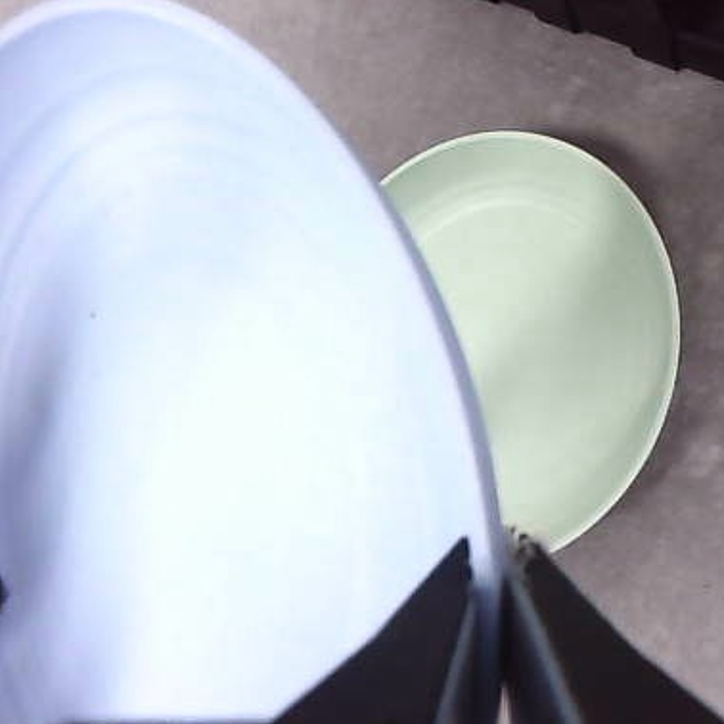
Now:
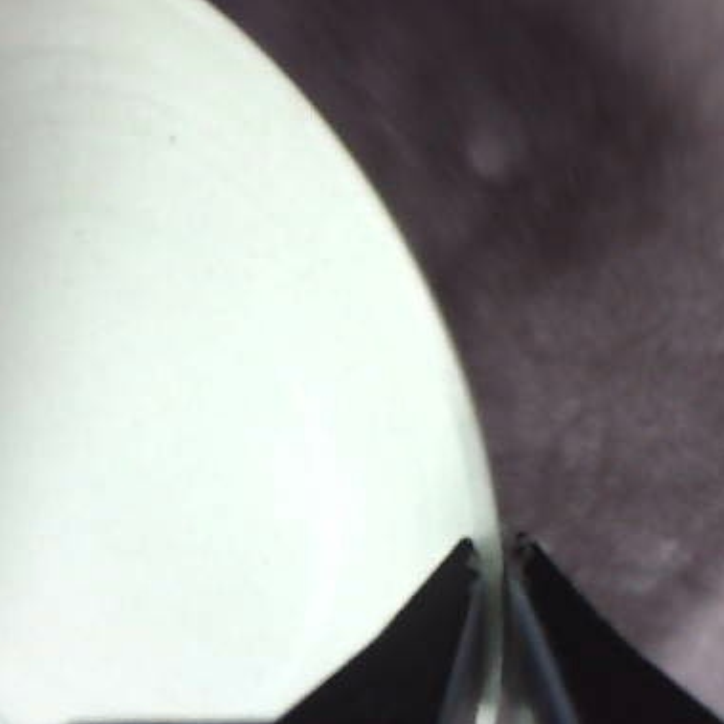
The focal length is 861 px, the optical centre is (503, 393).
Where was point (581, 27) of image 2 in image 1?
[663, 198]
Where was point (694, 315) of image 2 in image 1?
[723, 326]
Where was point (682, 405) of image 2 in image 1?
[720, 372]
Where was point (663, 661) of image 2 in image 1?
[718, 513]
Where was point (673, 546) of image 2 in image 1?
[719, 448]
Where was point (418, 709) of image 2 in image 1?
on the gripper
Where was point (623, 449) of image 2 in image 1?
[691, 398]
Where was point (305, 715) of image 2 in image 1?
on the gripper
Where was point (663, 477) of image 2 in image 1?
[712, 411]
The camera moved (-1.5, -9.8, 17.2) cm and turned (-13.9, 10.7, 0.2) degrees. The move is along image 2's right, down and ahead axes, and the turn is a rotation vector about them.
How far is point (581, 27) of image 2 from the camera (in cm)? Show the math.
Match in image 1: (663, 198)
Lens distortion: small
Without the rotation = (663, 198) rotated by (13.9, -10.7, -0.2) degrees = (505, -34)
Shift in x = 505 - 581 = -76 px
Pixels from centre = 505 - 503 = 2 px
Depth = (focal length · move right - pixels from centre · move ahead) / shift = (861 · (-1.5) - 2 · 17.2) / (-76) = (-1291.5 - 34.4) / (-76) = -1325.9 / (-76) = 17.4 cm
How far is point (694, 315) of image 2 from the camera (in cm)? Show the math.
Match in image 1: (723, 326)
Lens distortion: small
Without the rotation = (723, 326) rotated by (13.9, -10.7, -0.2) degrees = (563, 112)
Shift in y = 112 - 315 = -203 px
Pixels from centre = 112 - 393 = -281 px
Depth = (focal length · move down - pixels from centre · move ahead) / shift = (861 · (-9.8) - (-281) · 17.2) / (-203) = (-8437.8 - (-4833.2)) / (-203) = -3604.6 / (-203) = 17.8 cm
